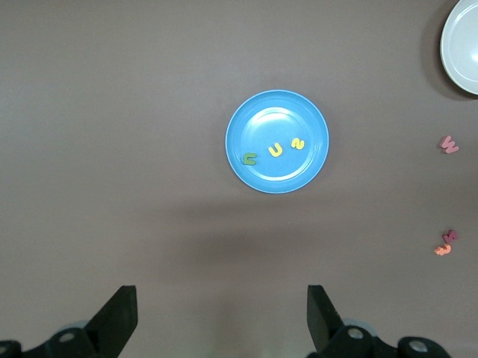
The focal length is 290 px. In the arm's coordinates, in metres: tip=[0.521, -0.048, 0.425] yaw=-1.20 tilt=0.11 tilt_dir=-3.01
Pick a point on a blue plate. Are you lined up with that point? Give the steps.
Blue plate: pixel (278, 132)
Going straight down, the gripper lands at: (241, 172)
Offset right in the image ~ 0.073 m
Offset up in the image ~ 0.077 m
Image right, in the arm's axes = (cos(yaw), sin(yaw)) = (cos(-1.20), sin(-1.20)) = (0.362, -0.932)
Image up, in the arm's axes = (-sin(yaw), cos(yaw)) = (0.932, 0.362)
Move = offset right * image right + offset up * image up = 0.073 * (0.362, -0.932) + 0.077 * (0.932, 0.362) = (0.098, -0.040) m
Target = tip + move = (0.521, -0.048) + (0.098, -0.040) = (0.619, -0.088) m
Length of the move = sqrt(0.098**2 + (-0.040)**2) = 0.106 m
Lined up (within 0.02 m)? 0.106 >= 0.02, so no
